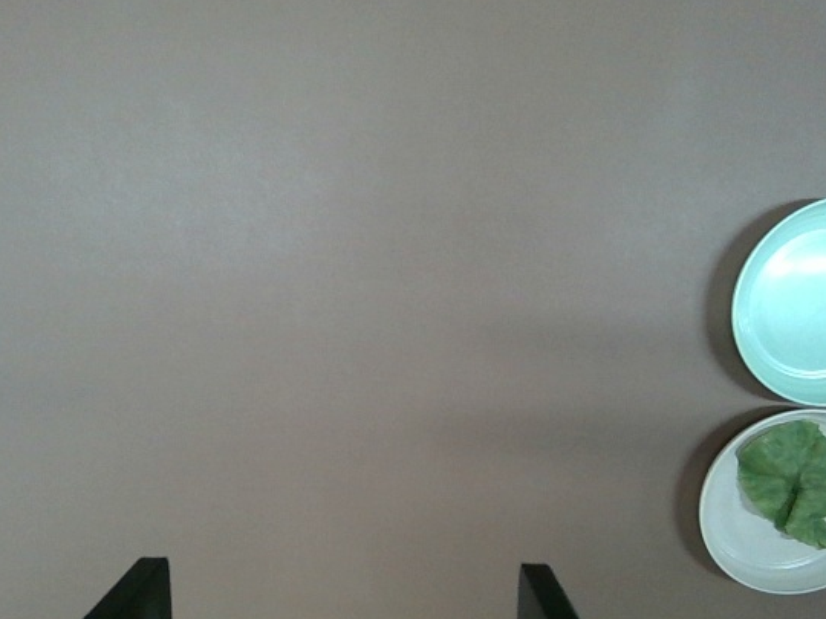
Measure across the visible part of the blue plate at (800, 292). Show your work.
True span ≈ 18.3 cm
Edges: (799, 210), (799, 402)
Span in pixels = 402 − 210 = 192 px
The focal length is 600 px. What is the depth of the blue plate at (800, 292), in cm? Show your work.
Distance from the camera = focal length × true span ÷ span in pixels = 600 × 18.3 ÷ 192 = 57.2 cm
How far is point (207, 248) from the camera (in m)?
0.576
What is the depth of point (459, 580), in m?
0.639
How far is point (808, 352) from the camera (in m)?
0.573
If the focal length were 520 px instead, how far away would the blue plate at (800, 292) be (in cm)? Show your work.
Distance from the camera = focal length × true span ÷ span in pixels = 520 × 18.3 ÷ 192 = 49.6 cm
